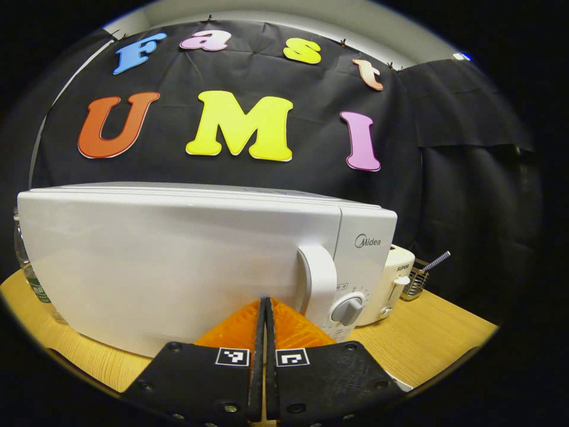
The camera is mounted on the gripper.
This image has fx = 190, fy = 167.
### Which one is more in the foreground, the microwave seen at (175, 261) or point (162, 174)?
The microwave seen at (175, 261)

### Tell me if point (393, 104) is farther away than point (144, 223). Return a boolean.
True

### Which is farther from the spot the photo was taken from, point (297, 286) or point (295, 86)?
Point (295, 86)

